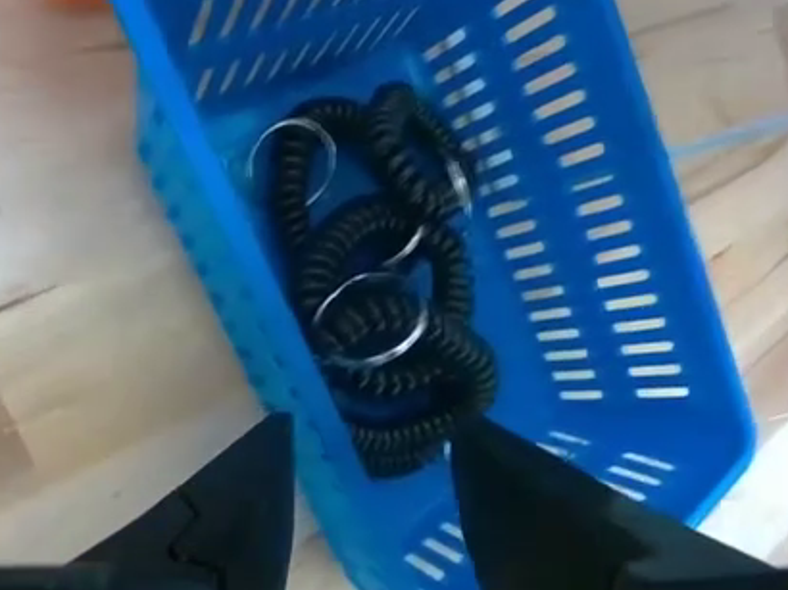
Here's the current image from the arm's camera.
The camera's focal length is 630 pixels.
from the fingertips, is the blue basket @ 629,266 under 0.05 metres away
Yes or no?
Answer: No.
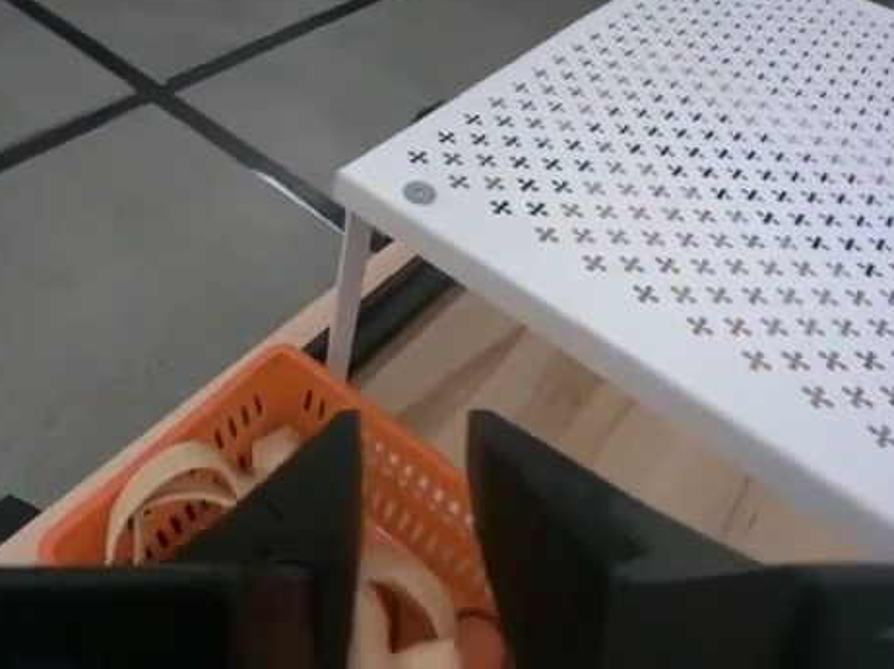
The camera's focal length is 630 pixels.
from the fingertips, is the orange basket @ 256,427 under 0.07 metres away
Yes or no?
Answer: No.
